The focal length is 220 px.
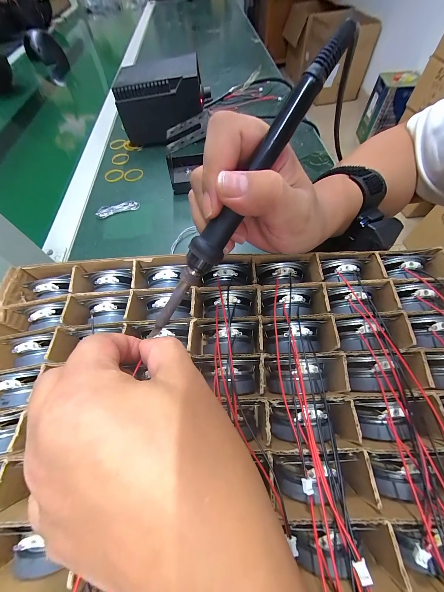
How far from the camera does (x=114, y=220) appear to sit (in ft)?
1.05

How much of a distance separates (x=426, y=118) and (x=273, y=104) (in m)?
0.36

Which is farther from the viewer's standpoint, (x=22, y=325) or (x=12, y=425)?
(x=22, y=325)

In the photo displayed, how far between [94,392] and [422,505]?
0.567 feet

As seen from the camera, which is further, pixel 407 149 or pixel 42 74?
pixel 42 74

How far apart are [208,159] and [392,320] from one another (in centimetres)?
17.7

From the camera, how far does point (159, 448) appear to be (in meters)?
0.08

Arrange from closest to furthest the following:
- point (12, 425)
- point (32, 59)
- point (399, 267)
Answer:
point (12, 425) < point (399, 267) < point (32, 59)

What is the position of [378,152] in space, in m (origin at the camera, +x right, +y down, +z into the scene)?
(0.179, -0.164, 0.254)

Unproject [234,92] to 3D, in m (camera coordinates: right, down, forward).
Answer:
(0.026, -0.432, 0.472)

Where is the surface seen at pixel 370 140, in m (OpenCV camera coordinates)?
(0.176, -0.184, 0.264)

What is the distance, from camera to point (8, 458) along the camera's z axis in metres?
0.14

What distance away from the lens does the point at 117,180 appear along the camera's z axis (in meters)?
0.36

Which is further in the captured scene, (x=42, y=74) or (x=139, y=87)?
(x=42, y=74)

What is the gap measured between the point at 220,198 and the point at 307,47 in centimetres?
251.5

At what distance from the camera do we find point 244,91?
1.571 ft

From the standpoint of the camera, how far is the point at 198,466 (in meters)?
0.08

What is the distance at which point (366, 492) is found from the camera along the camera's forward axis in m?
0.14

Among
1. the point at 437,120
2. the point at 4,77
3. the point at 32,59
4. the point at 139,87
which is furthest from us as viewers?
the point at 32,59

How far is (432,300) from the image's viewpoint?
0.596 ft

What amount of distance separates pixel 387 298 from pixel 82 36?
1771mm

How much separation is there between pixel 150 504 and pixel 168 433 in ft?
0.07

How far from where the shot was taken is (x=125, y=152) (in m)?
0.41
